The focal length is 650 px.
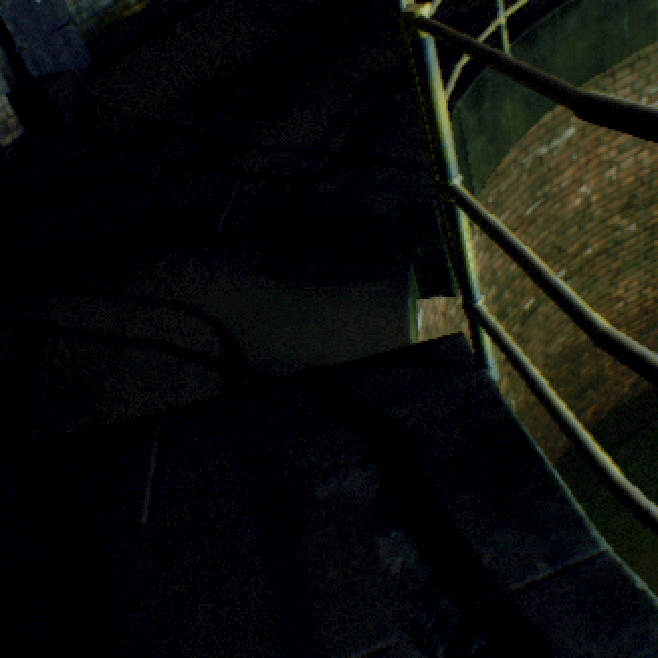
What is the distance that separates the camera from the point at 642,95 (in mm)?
6098

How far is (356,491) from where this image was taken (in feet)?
6.92

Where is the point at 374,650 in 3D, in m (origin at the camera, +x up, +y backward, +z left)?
(-0.77, -1.77, -0.09)

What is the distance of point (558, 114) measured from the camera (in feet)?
18.7

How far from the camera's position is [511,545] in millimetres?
1890

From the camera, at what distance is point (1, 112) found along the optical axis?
457cm

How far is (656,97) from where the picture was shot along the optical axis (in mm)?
6181

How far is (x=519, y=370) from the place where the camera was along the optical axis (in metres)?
1.99

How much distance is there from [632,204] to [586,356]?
170cm

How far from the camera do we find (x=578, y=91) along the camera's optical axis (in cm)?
107

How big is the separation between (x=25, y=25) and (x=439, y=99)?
4.34 m

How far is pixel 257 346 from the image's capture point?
322 cm

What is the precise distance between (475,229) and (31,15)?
3991mm

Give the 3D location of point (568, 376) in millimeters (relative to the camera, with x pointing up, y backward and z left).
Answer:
(-411, -7539, -2436)

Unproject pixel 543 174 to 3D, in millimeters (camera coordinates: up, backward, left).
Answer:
(1404, -5909, -1822)

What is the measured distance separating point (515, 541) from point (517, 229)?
4.41 meters
